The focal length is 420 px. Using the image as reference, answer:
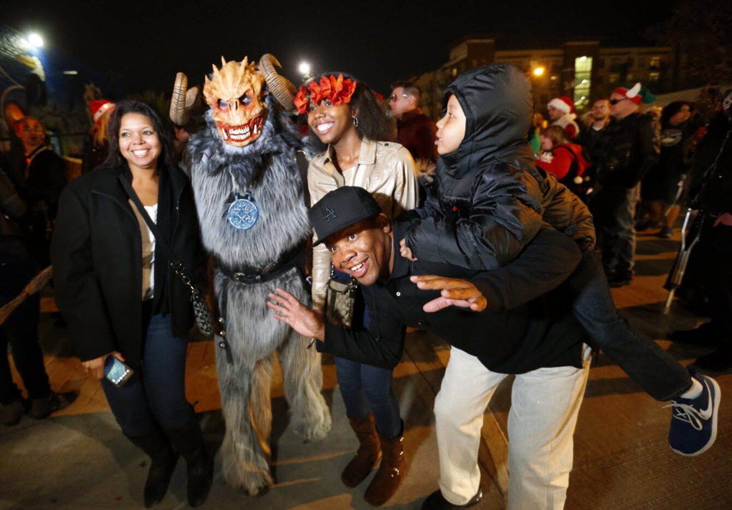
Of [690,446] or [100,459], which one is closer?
[690,446]

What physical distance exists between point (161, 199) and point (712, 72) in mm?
16500

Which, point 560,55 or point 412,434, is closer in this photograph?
point 412,434

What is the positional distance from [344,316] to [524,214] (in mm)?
1047

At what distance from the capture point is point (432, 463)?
2439mm

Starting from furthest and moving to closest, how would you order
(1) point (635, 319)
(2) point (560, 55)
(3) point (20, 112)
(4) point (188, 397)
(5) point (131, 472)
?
(2) point (560, 55)
(3) point (20, 112)
(1) point (635, 319)
(4) point (188, 397)
(5) point (131, 472)

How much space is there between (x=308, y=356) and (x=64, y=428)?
71.5 inches

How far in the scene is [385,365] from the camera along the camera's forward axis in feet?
6.04

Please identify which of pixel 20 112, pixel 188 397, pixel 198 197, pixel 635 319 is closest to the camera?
pixel 198 197

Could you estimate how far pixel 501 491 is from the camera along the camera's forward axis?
7.23ft

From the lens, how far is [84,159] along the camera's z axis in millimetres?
4707

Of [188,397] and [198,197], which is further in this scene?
[188,397]

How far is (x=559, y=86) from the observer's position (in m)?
47.0

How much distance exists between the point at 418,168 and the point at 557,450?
1662 millimetres

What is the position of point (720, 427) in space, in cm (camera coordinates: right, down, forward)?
(207, 101, 247)

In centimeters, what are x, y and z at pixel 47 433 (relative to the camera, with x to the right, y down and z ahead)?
(-213, 119, 283)

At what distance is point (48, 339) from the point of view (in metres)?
4.16

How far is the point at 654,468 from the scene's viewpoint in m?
2.25

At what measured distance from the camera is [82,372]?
11.6ft

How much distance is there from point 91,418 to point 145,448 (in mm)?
996

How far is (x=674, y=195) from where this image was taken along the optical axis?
622cm

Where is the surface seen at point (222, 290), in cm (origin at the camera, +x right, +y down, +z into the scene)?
(-75, 19, 221)

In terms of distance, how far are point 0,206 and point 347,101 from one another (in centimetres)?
228
